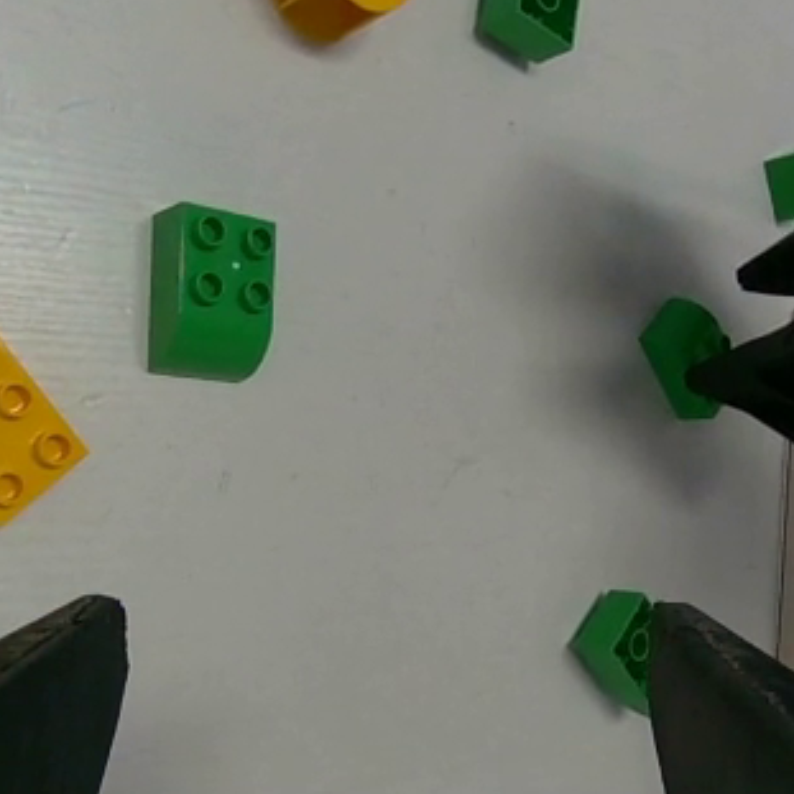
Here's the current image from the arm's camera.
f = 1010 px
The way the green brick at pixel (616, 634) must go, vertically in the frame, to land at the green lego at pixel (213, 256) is up.
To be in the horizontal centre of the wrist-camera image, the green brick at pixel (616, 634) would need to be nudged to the left.
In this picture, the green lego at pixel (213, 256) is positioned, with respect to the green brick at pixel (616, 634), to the left.
